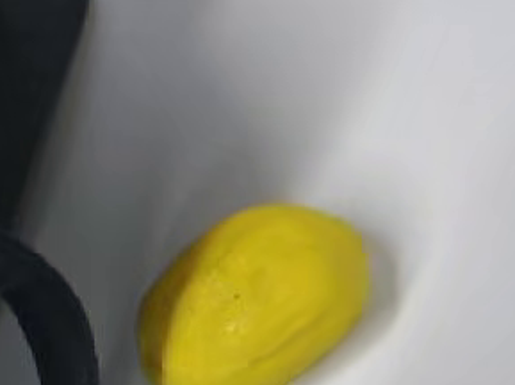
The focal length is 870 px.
Tell me how wide the lemon is. Give it in centimetres.
4.5
distance from camera to the lemon in centimetres?
22.6
real length of the lemon in centimetres?
6.7
